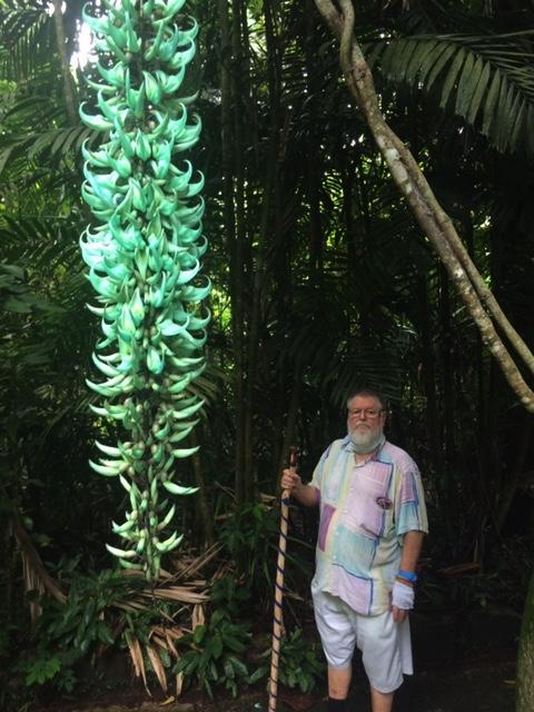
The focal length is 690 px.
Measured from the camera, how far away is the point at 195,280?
8.79ft

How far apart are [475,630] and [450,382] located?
1410mm

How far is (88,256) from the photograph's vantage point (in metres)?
1.12

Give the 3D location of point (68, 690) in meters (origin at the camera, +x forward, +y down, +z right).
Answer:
(3.15, 1.54, -0.91)

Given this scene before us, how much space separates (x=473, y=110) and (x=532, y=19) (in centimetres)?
123

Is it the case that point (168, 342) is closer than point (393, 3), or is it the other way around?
point (168, 342)

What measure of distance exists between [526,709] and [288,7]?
3244 mm

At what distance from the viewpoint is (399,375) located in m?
3.34

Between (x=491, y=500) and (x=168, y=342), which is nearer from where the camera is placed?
(x=168, y=342)

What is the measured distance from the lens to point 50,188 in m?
3.28

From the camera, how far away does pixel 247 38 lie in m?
3.21

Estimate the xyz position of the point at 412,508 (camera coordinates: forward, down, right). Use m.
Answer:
(2.54, 0.57, 0.54)

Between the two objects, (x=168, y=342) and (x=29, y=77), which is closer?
(x=168, y=342)

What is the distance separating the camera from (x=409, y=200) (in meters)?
1.97

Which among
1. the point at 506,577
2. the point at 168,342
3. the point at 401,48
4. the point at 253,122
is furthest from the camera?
the point at 506,577

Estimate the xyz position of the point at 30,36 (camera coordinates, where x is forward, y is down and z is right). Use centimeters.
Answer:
(309, -144, -107)

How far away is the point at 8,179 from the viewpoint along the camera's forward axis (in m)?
3.70

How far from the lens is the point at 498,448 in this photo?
168 inches

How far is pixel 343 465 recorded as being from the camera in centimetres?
270

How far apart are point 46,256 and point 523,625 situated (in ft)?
7.71

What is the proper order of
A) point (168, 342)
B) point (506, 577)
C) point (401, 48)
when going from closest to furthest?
1. point (168, 342)
2. point (401, 48)
3. point (506, 577)

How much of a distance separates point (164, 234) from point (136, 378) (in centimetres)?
23

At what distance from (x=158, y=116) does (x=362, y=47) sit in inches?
71.9
